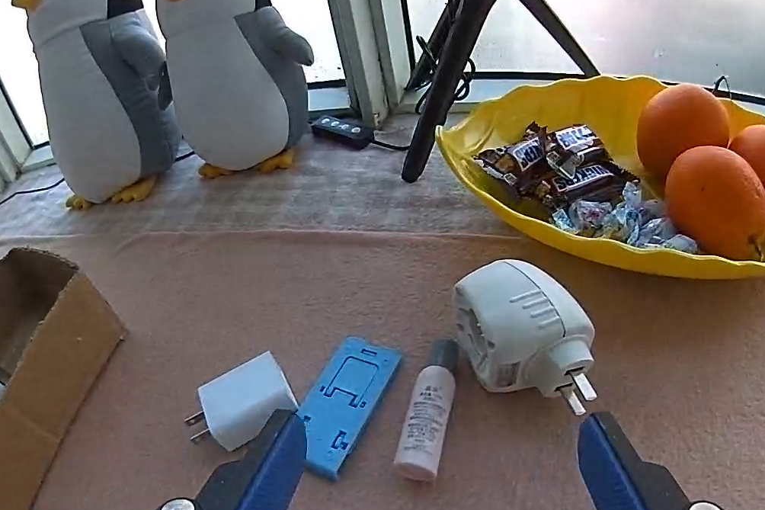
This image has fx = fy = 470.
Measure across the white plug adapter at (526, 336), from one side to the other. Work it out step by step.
Physical size ≈ 5.7 cm
Edges: (512, 390), (544, 271)
Size in pixels = √((544 - 512)² + (390 - 271)²) = 123 px
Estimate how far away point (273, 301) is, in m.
0.290
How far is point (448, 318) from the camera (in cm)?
26.7
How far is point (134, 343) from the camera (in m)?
0.279
